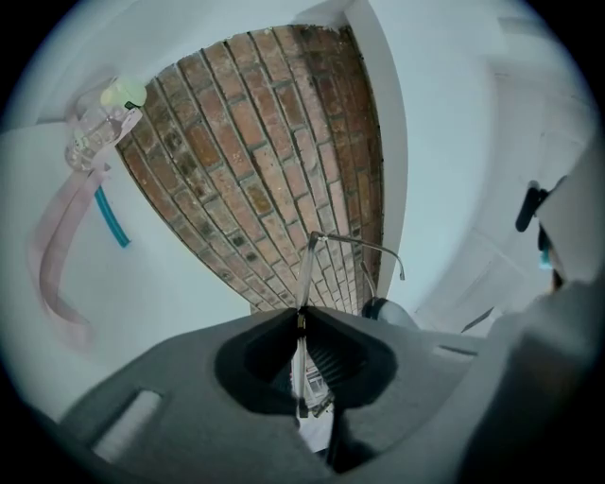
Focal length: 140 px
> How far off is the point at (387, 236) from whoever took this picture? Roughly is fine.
Its depth is about 61 centimeters.
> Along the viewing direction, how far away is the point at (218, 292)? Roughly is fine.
Somewhere near 42 centimeters.
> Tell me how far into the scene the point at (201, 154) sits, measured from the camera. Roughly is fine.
Somewhere near 27 centimeters.
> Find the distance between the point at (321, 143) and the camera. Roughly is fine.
36 centimeters.
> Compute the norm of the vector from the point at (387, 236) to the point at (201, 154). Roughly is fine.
About 74 centimeters apart.
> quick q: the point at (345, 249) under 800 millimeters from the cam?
yes
